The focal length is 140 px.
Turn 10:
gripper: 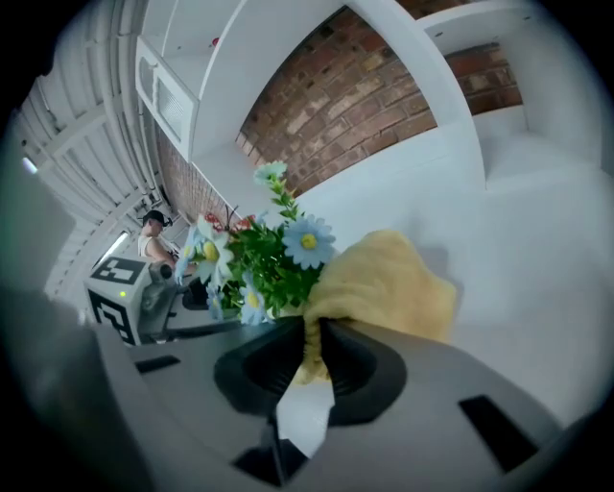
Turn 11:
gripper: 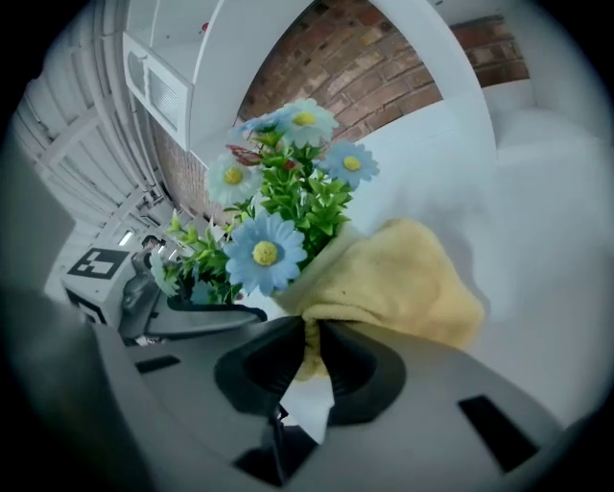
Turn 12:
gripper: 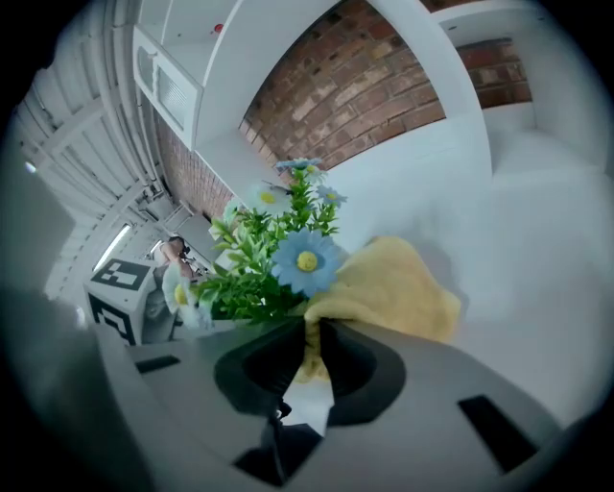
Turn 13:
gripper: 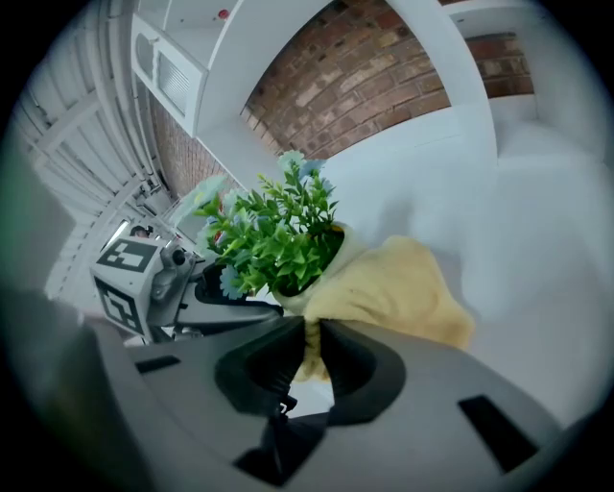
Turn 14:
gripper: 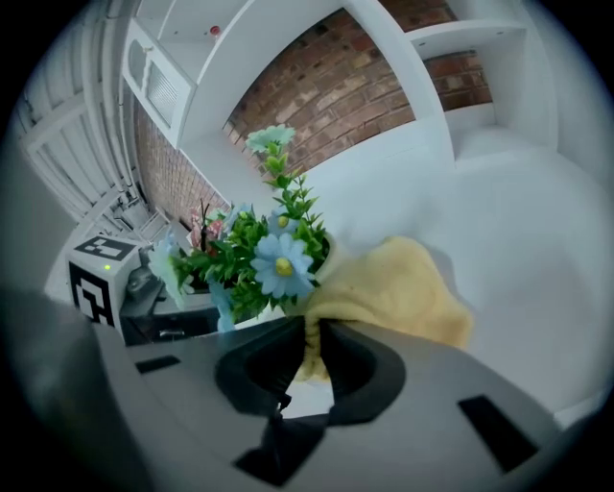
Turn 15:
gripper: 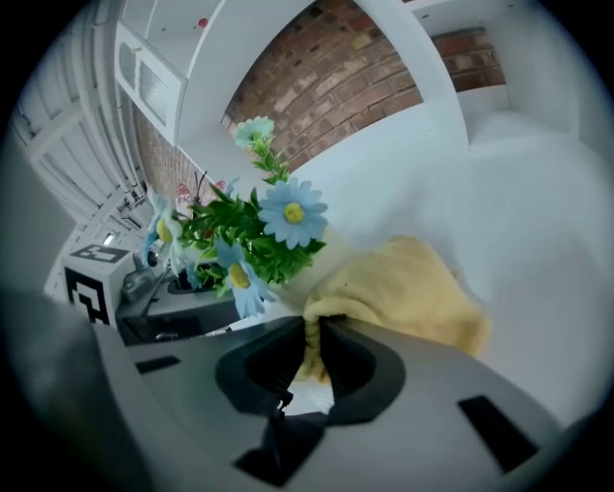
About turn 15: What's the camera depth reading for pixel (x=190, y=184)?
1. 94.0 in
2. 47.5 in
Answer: 2
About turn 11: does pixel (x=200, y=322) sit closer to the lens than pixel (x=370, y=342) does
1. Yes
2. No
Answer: 2
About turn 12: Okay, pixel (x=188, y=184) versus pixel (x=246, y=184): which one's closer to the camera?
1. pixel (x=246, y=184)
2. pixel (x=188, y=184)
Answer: 1
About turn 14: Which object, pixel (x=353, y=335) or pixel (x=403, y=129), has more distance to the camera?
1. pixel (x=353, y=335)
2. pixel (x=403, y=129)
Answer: 2
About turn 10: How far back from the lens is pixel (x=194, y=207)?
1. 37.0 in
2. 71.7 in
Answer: 2
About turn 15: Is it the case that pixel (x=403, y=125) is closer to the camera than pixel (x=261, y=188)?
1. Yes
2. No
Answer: 1
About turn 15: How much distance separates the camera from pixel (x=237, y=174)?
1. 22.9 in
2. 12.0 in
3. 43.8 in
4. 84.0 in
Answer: 1
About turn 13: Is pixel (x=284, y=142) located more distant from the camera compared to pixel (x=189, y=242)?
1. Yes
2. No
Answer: 2
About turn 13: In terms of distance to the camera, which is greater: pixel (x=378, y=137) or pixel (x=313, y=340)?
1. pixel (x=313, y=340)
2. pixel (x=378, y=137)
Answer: 2
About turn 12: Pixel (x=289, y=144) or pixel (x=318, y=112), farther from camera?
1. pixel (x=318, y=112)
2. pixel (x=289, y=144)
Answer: 2
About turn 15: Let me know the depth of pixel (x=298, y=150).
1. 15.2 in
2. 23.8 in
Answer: 2
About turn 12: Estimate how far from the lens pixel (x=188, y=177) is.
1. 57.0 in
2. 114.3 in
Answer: 1
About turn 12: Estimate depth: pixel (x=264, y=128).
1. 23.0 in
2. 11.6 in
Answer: 1
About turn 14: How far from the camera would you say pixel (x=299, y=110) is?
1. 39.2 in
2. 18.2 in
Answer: 2
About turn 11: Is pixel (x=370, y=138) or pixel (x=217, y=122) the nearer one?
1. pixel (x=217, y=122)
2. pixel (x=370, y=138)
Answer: 2
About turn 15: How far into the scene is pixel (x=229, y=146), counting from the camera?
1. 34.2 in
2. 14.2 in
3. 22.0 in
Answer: 3
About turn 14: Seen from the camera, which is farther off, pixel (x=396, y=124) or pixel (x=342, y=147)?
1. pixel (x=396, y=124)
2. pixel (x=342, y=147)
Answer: 2
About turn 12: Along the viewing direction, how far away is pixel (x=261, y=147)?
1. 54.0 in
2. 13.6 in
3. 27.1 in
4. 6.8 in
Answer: 3
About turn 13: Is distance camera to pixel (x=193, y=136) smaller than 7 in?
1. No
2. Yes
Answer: 1
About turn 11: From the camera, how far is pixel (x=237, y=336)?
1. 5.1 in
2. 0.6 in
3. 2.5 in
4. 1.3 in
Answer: 3
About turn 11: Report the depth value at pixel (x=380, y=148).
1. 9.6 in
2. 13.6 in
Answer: 2
